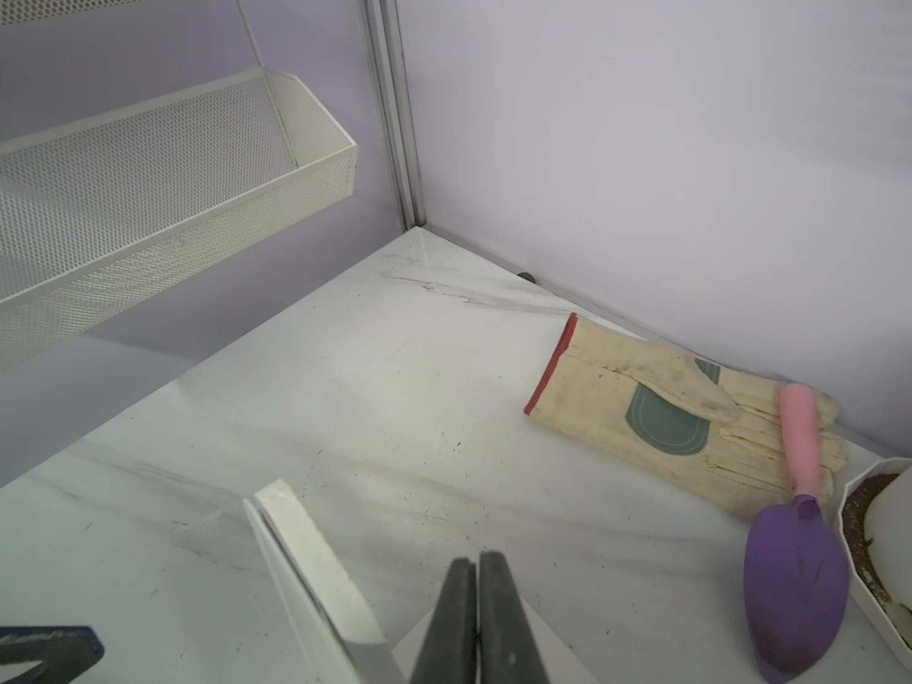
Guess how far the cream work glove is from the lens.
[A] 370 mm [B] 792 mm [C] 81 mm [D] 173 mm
[A] 370 mm
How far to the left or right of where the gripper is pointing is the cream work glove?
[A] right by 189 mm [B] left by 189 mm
[A] right by 189 mm
